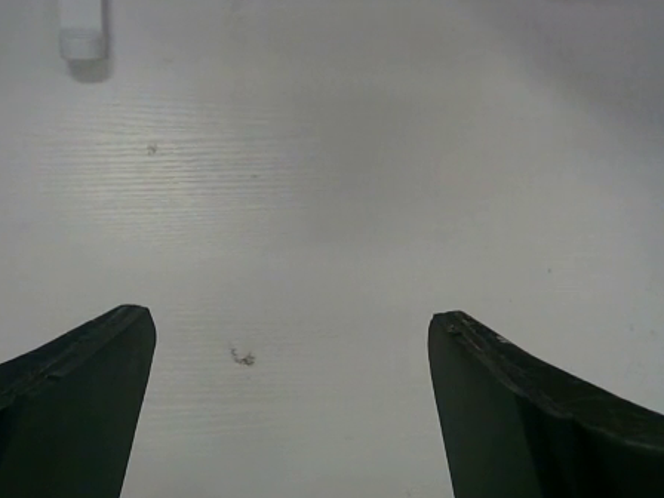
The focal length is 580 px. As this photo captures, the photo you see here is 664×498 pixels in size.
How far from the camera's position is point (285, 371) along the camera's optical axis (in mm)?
400

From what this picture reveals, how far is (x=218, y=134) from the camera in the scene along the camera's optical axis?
0.42m

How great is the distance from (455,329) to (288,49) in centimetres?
35.6

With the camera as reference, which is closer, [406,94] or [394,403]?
[394,403]

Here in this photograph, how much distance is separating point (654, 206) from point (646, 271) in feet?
0.17

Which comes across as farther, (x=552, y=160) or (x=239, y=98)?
(x=552, y=160)

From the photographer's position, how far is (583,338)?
0.43 m

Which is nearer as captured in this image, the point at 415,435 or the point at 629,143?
the point at 415,435

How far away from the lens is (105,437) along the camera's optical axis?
0.378ft

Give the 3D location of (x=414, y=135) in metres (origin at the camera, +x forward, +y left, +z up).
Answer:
(0.439, -0.062, 0.085)

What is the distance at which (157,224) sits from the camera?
1.318 feet

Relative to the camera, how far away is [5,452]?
77 millimetres

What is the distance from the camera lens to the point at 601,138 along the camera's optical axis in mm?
461

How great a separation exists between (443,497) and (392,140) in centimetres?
25.9

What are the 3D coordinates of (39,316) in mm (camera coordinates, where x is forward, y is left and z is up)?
(380, 197, -45)

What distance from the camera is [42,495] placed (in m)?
0.09

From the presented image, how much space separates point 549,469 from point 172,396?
0.34 m

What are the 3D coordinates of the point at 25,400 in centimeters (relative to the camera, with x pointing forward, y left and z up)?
(8.3, 4.5, -2.2)

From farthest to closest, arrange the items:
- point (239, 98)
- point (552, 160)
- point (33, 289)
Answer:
1. point (552, 160)
2. point (239, 98)
3. point (33, 289)

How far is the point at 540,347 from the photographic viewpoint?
0.43 m

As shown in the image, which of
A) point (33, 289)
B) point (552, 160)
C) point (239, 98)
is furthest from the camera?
point (552, 160)

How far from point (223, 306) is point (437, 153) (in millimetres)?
195

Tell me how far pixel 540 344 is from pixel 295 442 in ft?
0.63
